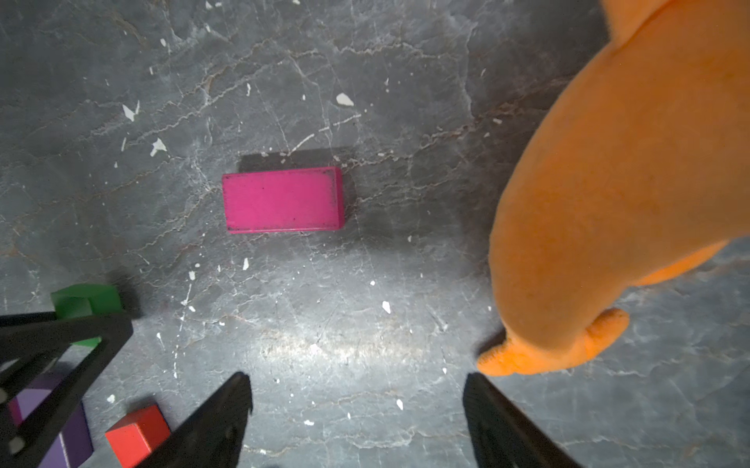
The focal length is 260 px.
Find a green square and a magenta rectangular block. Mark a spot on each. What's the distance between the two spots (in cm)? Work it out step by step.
Green square: pixel (82, 299), depth ≈ 14.3 cm
Magenta rectangular block: pixel (277, 200), depth ≈ 13.1 cm
Difference across the image ≈ 12.1 cm
Depth difference = 14.3 − 13.1 = 1.2 cm
Distance = √(difference across the image² + depth difference²) = √(12.1² + 1.2²) = 12.2 cm
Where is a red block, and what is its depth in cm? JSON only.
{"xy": [139, 431], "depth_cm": 16.7}
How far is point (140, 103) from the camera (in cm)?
15.0
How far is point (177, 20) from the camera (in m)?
0.141
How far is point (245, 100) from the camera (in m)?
0.142
